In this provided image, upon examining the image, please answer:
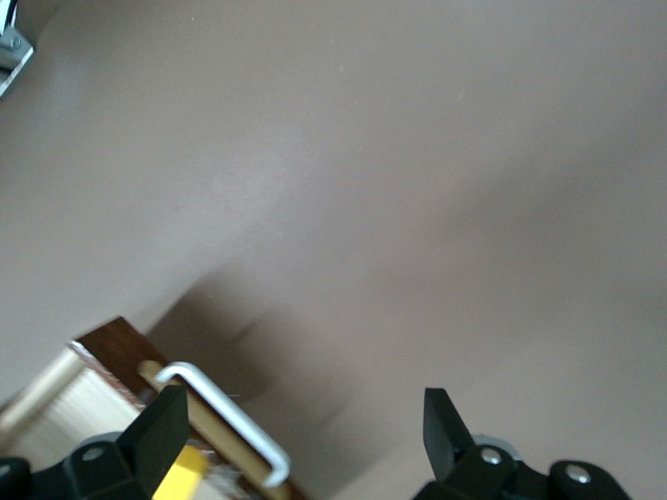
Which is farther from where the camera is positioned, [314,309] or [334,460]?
[334,460]

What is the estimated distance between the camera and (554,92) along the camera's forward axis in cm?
46.5

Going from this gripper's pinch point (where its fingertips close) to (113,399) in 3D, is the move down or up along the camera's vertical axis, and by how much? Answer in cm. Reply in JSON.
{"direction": "down", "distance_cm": 10.9}

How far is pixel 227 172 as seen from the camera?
519 mm

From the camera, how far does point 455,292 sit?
0.520 meters

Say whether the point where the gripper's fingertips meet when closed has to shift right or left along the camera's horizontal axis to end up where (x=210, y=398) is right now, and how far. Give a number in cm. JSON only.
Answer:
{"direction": "left", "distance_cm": 11.8}

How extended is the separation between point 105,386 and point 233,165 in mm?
301

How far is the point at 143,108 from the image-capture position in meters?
0.514

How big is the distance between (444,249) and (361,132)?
0.179 meters

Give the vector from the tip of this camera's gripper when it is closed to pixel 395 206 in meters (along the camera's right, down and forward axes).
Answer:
(0.085, -0.116, 0.343)

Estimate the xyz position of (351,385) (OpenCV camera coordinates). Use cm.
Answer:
(2.2, 18.6, 55.7)

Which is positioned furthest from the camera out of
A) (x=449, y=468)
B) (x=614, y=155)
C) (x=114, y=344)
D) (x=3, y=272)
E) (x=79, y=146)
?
(x=3, y=272)

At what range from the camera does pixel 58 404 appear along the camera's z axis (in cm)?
45.9

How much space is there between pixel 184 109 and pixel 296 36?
0.166 m

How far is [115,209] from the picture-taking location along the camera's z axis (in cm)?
54.2

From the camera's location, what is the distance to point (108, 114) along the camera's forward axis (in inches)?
20.45

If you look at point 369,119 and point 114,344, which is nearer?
point 114,344

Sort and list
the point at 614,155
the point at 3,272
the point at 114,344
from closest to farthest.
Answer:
the point at 114,344 → the point at 614,155 → the point at 3,272

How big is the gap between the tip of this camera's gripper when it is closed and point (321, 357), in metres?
0.399

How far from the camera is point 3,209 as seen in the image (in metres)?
0.556

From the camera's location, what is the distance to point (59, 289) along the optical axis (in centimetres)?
57.0

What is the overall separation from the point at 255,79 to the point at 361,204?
0.661ft

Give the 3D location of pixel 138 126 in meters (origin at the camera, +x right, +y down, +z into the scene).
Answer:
(-0.256, -0.162, 0.519)

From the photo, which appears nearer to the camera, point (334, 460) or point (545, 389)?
point (545, 389)

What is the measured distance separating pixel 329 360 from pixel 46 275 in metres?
0.420

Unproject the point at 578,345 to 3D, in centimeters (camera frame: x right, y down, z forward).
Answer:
(31.4, 12.1, 51.8)

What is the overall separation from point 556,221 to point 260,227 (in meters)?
0.371
